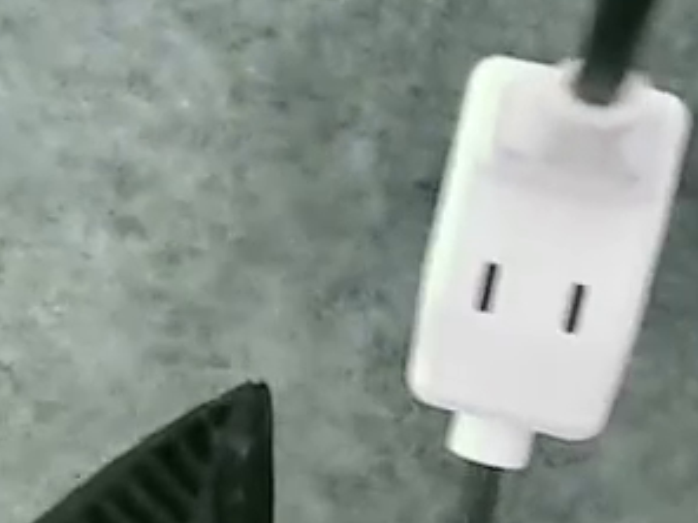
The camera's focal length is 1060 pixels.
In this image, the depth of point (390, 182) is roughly 16.4 centimeters.
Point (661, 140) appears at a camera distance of 13.6 centimeters.
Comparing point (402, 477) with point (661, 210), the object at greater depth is point (402, 477).
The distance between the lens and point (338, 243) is 16.5 centimeters.
